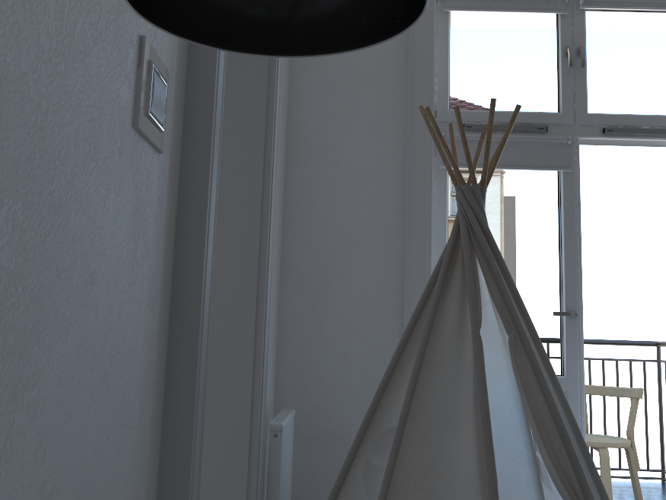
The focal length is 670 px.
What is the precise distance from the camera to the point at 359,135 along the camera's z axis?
9.34 ft

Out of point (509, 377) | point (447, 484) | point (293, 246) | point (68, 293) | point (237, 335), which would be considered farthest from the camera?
point (293, 246)

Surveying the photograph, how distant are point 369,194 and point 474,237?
2.67ft

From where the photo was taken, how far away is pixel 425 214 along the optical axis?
276 centimetres

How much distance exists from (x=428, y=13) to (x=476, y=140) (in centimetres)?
58

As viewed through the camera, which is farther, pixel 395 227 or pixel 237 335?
pixel 395 227

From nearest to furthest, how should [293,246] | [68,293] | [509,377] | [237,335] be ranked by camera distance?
[68,293] < [237,335] < [509,377] < [293,246]

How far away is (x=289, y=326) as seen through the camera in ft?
9.00

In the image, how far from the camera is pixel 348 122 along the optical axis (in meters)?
2.85

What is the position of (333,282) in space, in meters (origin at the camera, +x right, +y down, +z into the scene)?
(0.00, 0.13, 2.76)

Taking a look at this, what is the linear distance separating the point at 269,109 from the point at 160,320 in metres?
1.12

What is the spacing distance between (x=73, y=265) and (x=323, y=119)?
7.33ft

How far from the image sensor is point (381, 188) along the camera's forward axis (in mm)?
2811

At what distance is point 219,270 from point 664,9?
2.38m

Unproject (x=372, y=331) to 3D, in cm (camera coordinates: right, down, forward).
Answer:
(16, 33, 273)

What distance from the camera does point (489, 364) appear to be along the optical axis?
2180 millimetres

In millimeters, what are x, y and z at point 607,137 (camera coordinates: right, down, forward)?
(1209, -496, 2951)

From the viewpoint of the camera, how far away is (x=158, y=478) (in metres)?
1.06

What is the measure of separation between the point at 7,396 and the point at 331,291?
7.19ft

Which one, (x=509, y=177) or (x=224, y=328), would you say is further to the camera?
(x=509, y=177)

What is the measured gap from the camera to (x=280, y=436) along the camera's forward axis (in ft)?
6.73

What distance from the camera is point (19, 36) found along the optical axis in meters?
0.58

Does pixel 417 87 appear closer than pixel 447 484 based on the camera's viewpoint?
No
